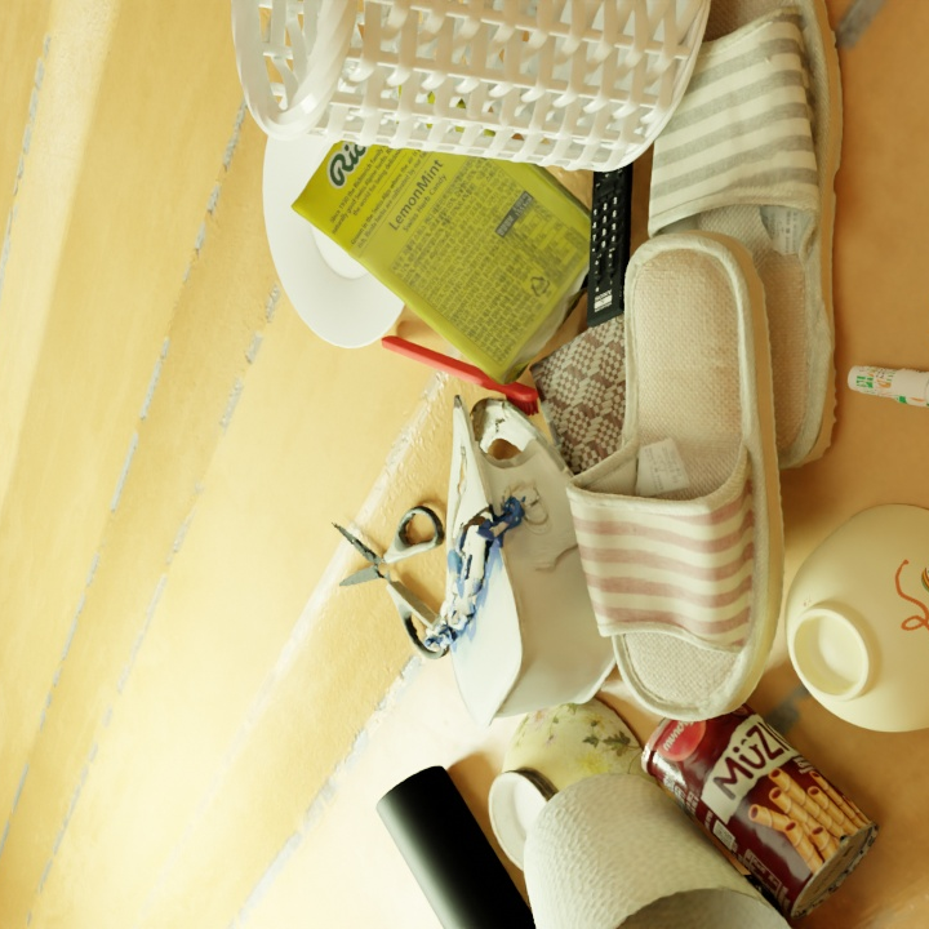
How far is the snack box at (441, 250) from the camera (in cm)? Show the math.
Edges: (334, 143), (555, 331)
Actual size ≈ 17.8 cm
Apparent size = √((555 - 334)² + (331 - 143)²) = 290 px
Focal length ≈ 1180 px
Depth = focal length · actual size / apparent size = 1180 · 17.8 / 290 = 72.4 cm
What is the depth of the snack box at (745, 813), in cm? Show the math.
Edges: (663, 721), (829, 895)
Actual size ≈ 13.6 cm
Apparent size = √((829 - 663)² + (895 - 721)²) = 240 px
Depth = focal length · actual size / apparent size = 1180 · 13.6 / 240 = 66.9 cm
